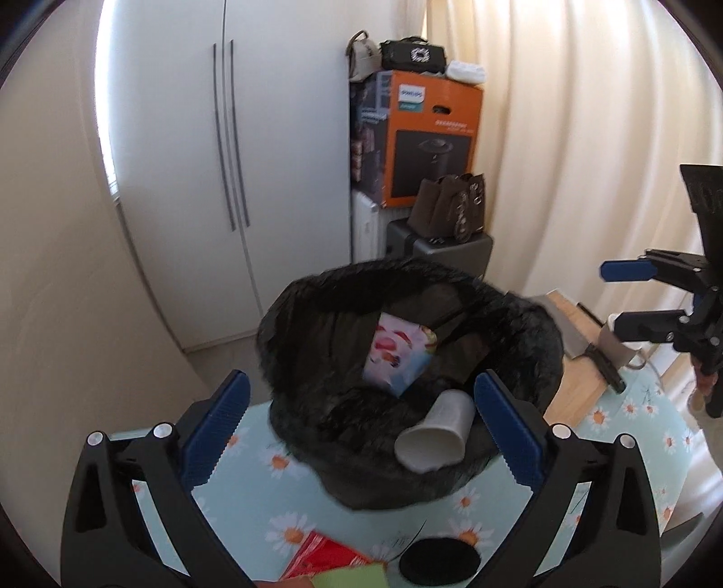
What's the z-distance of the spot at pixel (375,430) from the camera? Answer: Around 315 millimeters.
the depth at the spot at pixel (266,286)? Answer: Roughly 1301 millimeters.
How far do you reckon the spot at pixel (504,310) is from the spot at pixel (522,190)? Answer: ~866 millimeters
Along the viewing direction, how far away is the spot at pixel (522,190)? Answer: 864 millimeters or so.
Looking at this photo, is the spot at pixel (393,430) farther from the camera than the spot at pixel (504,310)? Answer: yes
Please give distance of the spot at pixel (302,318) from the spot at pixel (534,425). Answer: Best guess: 245 millimeters.
